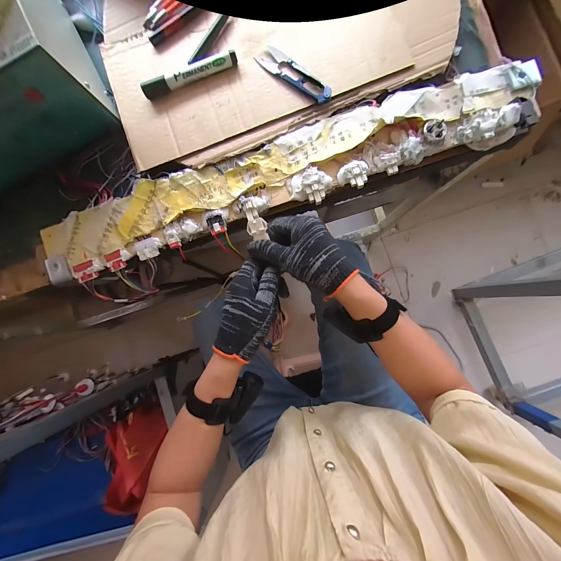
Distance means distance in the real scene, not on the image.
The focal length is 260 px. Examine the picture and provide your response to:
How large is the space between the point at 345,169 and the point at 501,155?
1.116 m

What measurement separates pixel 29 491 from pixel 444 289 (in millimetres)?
1994

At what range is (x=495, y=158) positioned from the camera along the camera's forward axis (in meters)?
1.028

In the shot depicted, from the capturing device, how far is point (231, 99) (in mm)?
341

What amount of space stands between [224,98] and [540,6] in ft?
3.484

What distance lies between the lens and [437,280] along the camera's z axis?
104.7 centimetres

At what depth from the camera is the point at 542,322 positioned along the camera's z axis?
1072mm

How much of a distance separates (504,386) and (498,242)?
1.812ft

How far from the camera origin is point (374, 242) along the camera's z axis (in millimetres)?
1086

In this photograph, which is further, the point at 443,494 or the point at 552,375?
the point at 552,375

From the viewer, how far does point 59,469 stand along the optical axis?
1132 mm

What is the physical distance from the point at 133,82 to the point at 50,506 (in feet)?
5.836

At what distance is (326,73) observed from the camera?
0.333 metres

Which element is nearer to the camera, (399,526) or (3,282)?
(399,526)

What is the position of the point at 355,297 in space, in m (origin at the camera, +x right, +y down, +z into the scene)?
(0.089, 0.020, 0.302)

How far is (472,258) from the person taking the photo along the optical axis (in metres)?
1.054

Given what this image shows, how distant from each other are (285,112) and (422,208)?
0.890 metres

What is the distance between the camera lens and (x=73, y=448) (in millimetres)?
1073

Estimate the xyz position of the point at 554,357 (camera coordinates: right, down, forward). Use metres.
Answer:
(1.134, 0.319, 1.060)

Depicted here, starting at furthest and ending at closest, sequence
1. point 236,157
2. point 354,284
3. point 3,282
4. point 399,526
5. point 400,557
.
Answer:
point 3,282 → point 236,157 → point 354,284 → point 399,526 → point 400,557

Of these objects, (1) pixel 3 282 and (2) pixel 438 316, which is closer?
(1) pixel 3 282

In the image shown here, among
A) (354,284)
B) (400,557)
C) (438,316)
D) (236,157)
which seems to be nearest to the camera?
(400,557)

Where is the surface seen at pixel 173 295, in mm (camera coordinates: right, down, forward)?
(-396, 57, 946)
